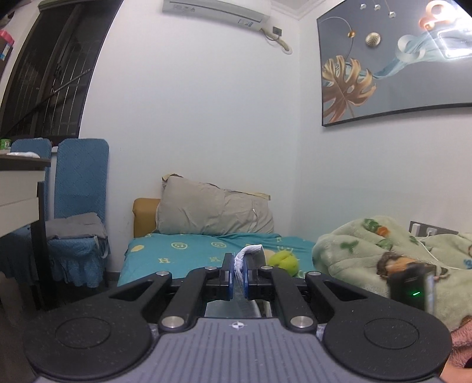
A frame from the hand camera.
Prompt: Measure longest side of the grey pillow at (x=191, y=206). Use millimeters.
Response: That's around 645 mm.

Prompt: What would you say the width of the grey pillow at (x=191, y=206) is? Use millimeters.
Response: It's about 287 mm across.

Prompt: What is the depth value of the green plush toy at (x=284, y=259)? Use millimeters.
Response: Roughly 782 mm from the viewpoint.

